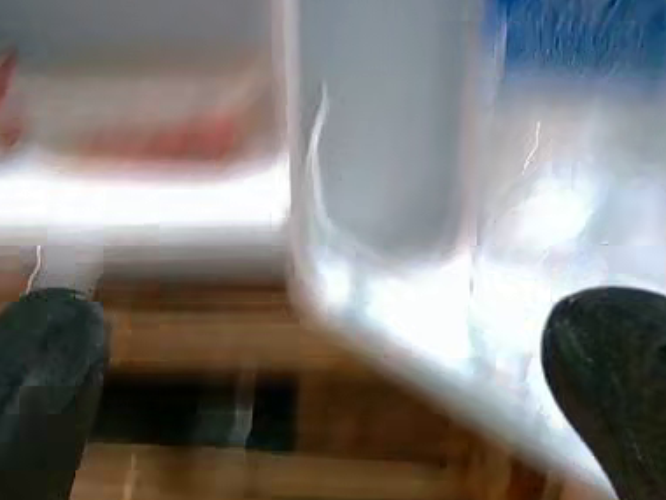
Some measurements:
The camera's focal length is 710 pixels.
1. Can you tell how far the spot at pixel (x=79, y=172) is from the camera?
Looks like 49.1 centimeters.
2. Can you tell how far the spot at pixel (x=309, y=223) is from the camera?
Looks like 27.5 centimeters.
3. Can you tell how far the spot at pixel (x=118, y=476) is from the camera?
Looks like 57.2 centimeters.
4. Can you tell how far the spot at pixel (x=207, y=304) is from the camera?
Looks like 42.8 centimeters.
5. Can you tell how far the spot at pixel (x=27, y=183) is from the camera?
Looks like 48.7 centimeters.
6. Can you tell how far the spot at pixel (x=612, y=348) is from the camera?
Looks like 8.9 centimeters.
7. Camera distance of the spot at pixel (x=85, y=348)?
About 8.6 centimeters.
